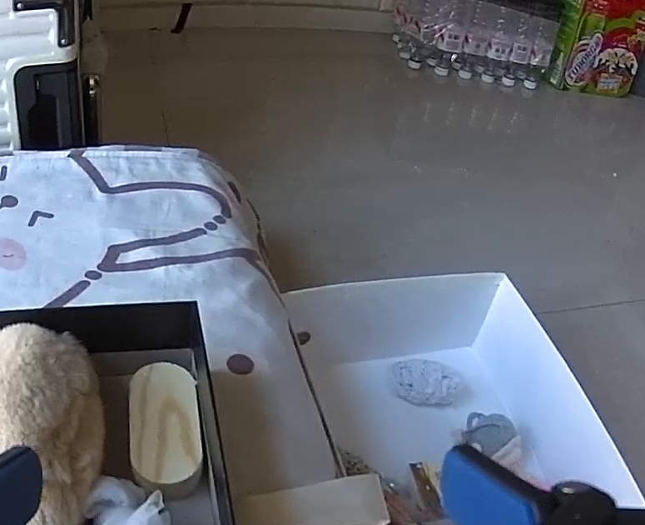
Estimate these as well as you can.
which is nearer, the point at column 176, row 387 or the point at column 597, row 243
Pretty sure it's the point at column 176, row 387.

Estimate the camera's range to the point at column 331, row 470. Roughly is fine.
41 centimeters, roughly.

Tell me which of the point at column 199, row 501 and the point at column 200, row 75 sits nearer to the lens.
The point at column 199, row 501 is nearer the lens.

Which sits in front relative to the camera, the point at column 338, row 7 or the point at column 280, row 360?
That would be the point at column 280, row 360.

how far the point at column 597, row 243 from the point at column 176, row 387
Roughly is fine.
84 centimeters or so.

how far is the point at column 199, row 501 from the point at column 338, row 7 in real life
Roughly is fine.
~138 centimeters

